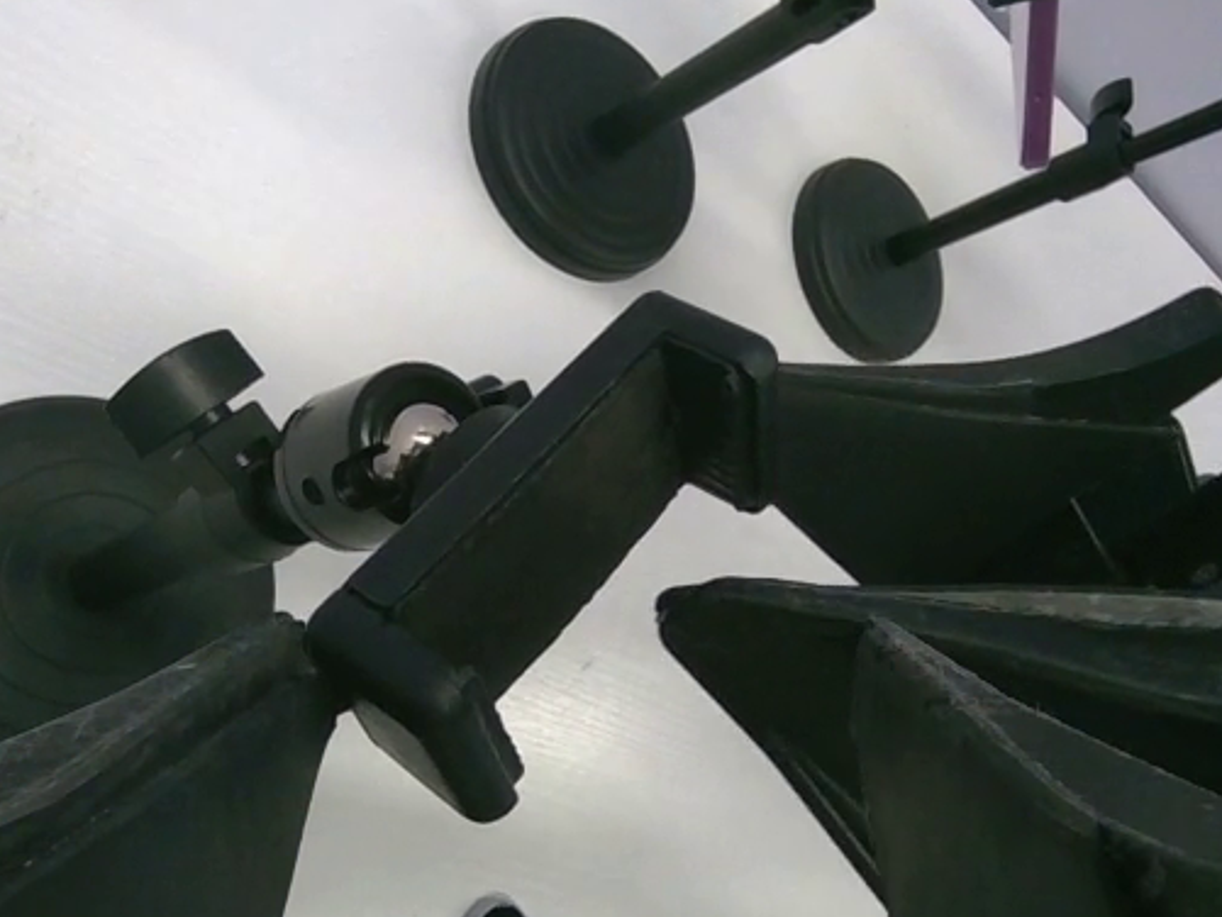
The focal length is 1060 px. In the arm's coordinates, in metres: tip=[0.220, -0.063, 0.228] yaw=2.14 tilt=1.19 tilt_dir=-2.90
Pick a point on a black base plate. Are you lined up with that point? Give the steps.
Black base plate: pixel (591, 206)
Where the gripper would land if lowered vertically: (560, 635)
Error right in the image ≈ 0.156 m
Error up in the image ≈ 0.197 m
Image right, in the arm's axes = (cos(yaw), sin(yaw)) = (cos(2.14), sin(2.14)) = (-0.539, 0.842)
Image up, in the arm's axes = (-sin(yaw), cos(yaw)) = (-0.842, -0.539)
Move = error right × image right + error up × image up = 0.156 × (-0.539, 0.842) + 0.197 × (-0.842, -0.539) = (-0.250, 0.025) m
New position = tip + move = (0.220, -0.063) + (-0.250, 0.025) = (-0.030, -0.038) m
Length of the move = √((-0.250)² + 0.025²) = 0.251 m
Lined up (within 0.02 m)? 0.251 ≥ 0.02, so no
